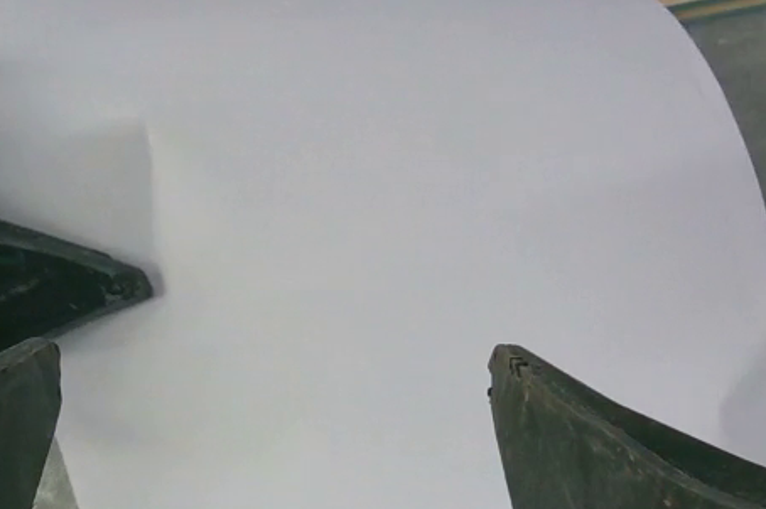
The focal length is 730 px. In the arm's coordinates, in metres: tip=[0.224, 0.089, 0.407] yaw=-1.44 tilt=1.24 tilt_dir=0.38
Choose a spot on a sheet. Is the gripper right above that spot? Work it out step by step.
Sheet: pixel (378, 120)
Going straight down, the gripper lands at: (659, 435)
Offset right in the image ≈ -0.025 m
Offset up in the image ≈ 0.098 m
Image right, in the arm's axes = (cos(yaw), sin(yaw)) = (cos(-1.44), sin(-1.44)) = (0.130, -0.991)
Image up, in the arm's axes = (-sin(yaw), cos(yaw)) = (0.991, 0.130)
Move = offset right · image right + offset up · image up = -0.025 · (0.130, -0.991) + 0.098 · (0.991, 0.130) = (0.094, 0.038) m
Goal = tip + move = (0.224, 0.089) + (0.094, 0.038) = (0.318, 0.127) m
Length of the move = √(0.094² + 0.038²) = 0.101 m
Lined up (within 0.02 m)? 0.101 ≥ 0.02, so no
